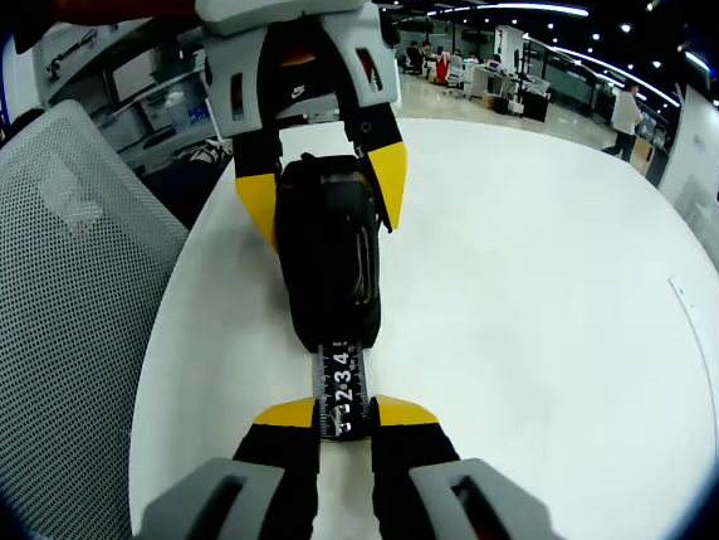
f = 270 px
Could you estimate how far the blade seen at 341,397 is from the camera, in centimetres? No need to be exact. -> 11 cm
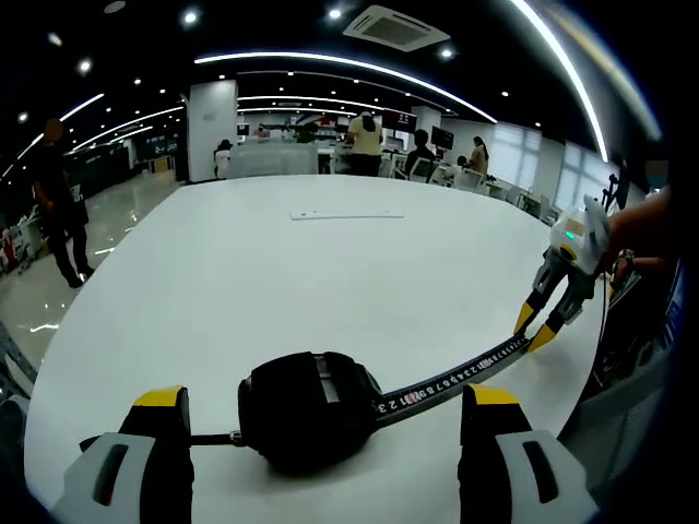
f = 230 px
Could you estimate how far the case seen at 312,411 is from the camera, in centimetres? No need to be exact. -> 9 cm
